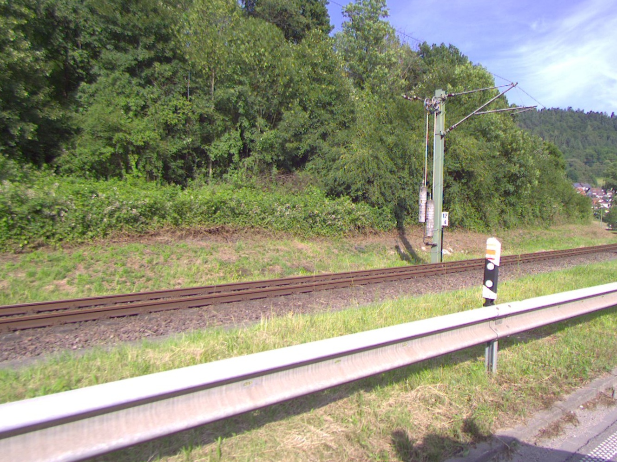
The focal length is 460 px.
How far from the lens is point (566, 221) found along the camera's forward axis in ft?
180

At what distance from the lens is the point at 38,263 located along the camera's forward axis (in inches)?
537

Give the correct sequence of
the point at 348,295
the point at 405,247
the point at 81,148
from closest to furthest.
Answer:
the point at 348,295
the point at 405,247
the point at 81,148

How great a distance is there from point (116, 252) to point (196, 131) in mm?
18944

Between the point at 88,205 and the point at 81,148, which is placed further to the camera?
the point at 81,148

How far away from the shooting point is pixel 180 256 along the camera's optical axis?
16226mm

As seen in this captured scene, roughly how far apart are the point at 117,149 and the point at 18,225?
14.6m

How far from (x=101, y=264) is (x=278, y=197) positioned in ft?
37.8

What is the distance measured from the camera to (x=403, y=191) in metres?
29.3

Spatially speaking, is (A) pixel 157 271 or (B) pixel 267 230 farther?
(B) pixel 267 230

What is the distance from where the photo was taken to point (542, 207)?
161 feet

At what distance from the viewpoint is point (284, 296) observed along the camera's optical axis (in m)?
9.10

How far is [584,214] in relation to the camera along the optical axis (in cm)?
6967

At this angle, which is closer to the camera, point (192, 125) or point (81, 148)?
point (81, 148)

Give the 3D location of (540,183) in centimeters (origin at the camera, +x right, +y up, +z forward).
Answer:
(2455, 487, 4774)

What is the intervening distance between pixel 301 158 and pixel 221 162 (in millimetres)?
6309

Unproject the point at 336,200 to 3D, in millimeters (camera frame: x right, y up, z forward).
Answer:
(1587, 1636, 25779)

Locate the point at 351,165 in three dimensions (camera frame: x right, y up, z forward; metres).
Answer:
(2.77, 4.05, 29.42)

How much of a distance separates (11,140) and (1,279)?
1814 cm

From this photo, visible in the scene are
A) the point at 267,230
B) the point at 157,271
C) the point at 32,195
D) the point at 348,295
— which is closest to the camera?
the point at 348,295

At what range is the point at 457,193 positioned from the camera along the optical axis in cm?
3235

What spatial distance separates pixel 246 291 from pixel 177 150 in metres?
25.8

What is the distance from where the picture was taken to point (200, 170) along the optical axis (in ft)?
118
